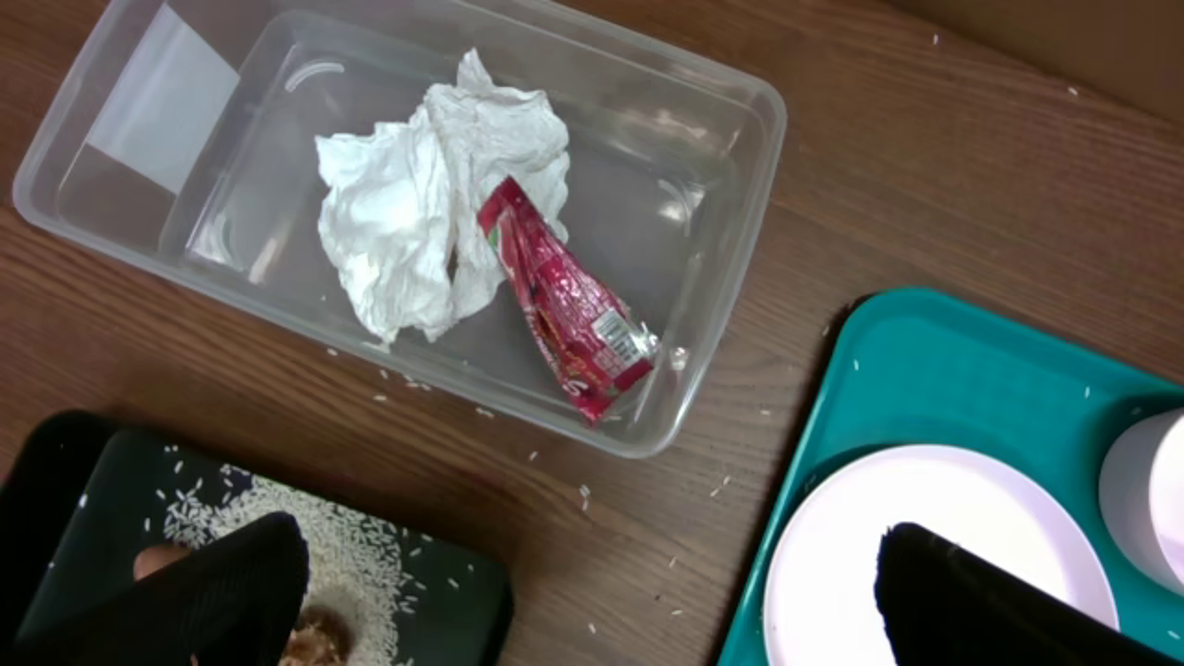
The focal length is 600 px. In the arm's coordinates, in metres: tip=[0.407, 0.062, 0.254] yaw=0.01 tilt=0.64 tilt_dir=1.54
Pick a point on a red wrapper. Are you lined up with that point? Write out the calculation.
Red wrapper: at (598, 348)
Where the gripper would land, going straight down: (580, 475)
Error right in the image: about 0.010 m
Error up in the image: about 0.072 m
Image right, in the arm's axes = (cos(yaw), sin(yaw)) = (cos(0.01), sin(0.01)) = (1.000, 0.010)
Image up, in the arm's axes = (-sin(yaw), cos(yaw)) = (-0.010, 1.000)
Move = error right * image right + error up * image up = 0.010 * (1.000, 0.010) + 0.072 * (-0.010, 1.000) = (0.009, 0.072) m
Goal = tip + move = (0.407, 0.062) + (0.009, 0.072) = (0.416, 0.134) m
Distance to move = sqrt(0.009^2 + 0.072^2) = 0.073 m
Lined up (within 0.02 m)? 0.073 >= 0.02, so no
